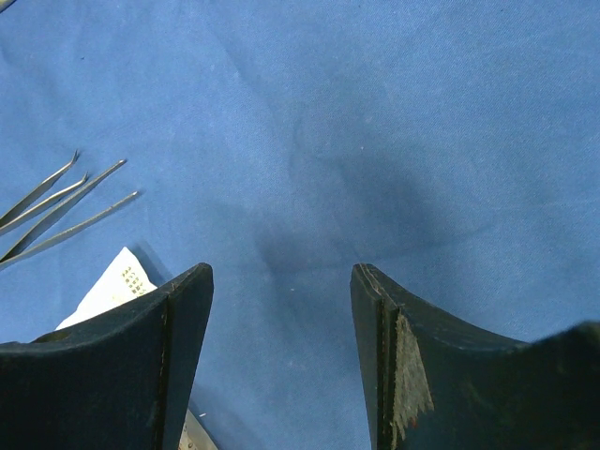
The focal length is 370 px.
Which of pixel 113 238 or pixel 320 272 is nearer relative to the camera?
pixel 320 272

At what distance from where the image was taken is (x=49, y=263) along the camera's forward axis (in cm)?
22.4

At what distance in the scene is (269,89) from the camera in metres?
0.18

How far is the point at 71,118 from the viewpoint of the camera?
0.686 feet

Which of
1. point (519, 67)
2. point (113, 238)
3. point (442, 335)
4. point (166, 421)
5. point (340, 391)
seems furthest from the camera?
point (113, 238)

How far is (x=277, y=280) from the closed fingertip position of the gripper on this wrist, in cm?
3.8

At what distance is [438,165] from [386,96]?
3.9cm

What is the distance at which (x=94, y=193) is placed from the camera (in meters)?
0.21

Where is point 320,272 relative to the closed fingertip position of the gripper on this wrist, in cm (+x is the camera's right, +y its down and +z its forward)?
(1.8, 0.5, 3.0)

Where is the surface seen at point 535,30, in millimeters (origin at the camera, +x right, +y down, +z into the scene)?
(95, -80, 148)

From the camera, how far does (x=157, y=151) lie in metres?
0.20

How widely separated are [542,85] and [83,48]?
0.23 meters

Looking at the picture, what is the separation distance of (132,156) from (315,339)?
0.14 metres

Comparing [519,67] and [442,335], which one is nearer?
[442,335]

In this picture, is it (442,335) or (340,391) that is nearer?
(442,335)

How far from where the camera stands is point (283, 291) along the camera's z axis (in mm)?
185

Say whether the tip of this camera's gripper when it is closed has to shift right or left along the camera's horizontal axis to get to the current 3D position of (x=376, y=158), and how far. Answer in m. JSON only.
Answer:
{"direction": "right", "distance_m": 0.043}

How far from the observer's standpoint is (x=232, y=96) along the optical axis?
18.3 cm

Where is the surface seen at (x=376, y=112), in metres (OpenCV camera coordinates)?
(0.034, -0.052, 0.166)

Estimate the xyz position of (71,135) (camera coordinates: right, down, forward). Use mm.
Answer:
(-132, -53, 210)

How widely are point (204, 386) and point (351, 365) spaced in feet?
0.27

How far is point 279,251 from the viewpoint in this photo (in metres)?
0.18

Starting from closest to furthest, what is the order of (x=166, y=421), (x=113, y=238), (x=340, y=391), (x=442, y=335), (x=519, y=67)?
(x=442, y=335) < (x=166, y=421) < (x=519, y=67) < (x=340, y=391) < (x=113, y=238)

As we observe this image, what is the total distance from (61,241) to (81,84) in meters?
0.09

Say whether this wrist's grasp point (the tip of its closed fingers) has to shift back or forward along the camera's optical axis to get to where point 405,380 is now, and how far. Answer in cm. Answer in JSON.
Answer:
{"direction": "back", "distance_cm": 7.0}

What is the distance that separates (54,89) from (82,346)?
0.21m

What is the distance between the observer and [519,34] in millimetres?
149
